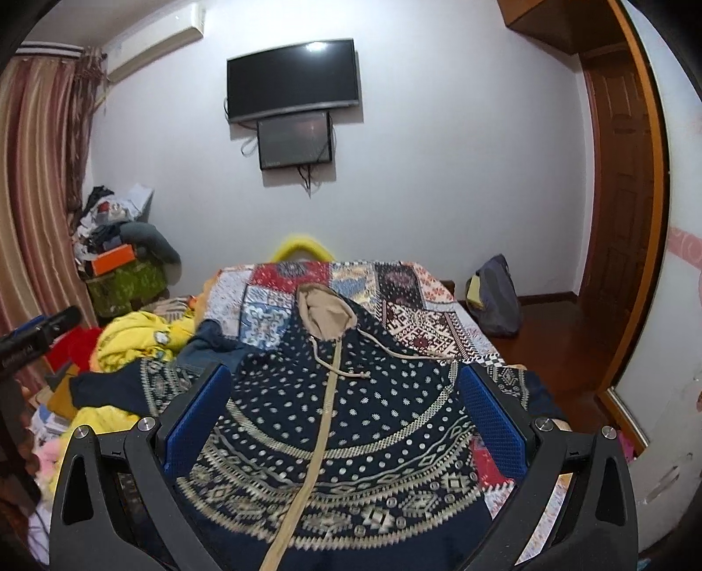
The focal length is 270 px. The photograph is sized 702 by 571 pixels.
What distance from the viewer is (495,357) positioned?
49.1 cm

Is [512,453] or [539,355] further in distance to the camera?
[539,355]

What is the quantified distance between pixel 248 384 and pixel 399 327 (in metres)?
0.372

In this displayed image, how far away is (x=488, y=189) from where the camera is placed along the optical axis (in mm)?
1400

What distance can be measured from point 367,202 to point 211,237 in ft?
3.230

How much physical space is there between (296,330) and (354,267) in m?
0.337

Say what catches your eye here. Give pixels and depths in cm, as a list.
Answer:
- cluttered stand (123, 268): 118.8 cm
- navy hooded jacket (347, 422): 37.3 cm
- patchwork quilt (421, 325): 65.9 cm
- bag (496, 298): 139.9 cm

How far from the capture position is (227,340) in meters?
0.618

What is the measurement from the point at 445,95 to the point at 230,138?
1.279 metres

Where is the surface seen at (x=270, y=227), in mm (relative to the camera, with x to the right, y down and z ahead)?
(-425, -375, 1525)

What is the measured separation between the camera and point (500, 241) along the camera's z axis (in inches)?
60.24

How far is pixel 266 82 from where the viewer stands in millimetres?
1110

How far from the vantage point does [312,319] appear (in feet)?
2.086

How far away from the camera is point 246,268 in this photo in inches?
32.59

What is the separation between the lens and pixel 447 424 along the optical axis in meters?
0.342

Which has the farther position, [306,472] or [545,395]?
[545,395]

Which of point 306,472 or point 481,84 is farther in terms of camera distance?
point 481,84

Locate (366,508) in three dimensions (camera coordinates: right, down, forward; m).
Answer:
(0.026, 0.241, 0.228)
